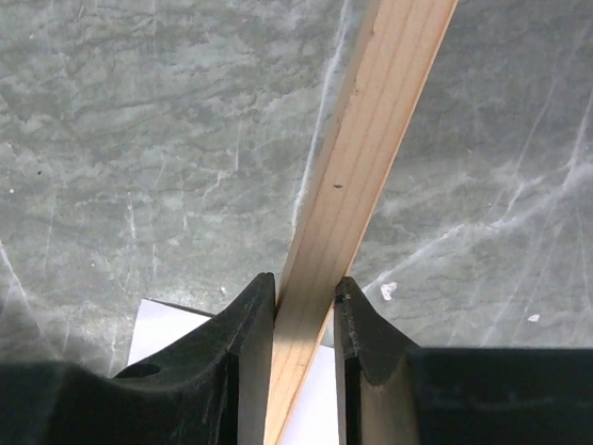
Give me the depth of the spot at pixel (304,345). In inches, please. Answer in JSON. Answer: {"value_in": 5.9}
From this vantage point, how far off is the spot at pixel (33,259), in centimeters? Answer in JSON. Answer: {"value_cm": 22.7}
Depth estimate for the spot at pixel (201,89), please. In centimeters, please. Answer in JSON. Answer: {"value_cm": 20.2}
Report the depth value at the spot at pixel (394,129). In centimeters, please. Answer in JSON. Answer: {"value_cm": 11.9}
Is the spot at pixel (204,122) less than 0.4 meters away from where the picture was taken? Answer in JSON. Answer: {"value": true}
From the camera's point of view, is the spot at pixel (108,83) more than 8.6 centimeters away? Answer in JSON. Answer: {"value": true}
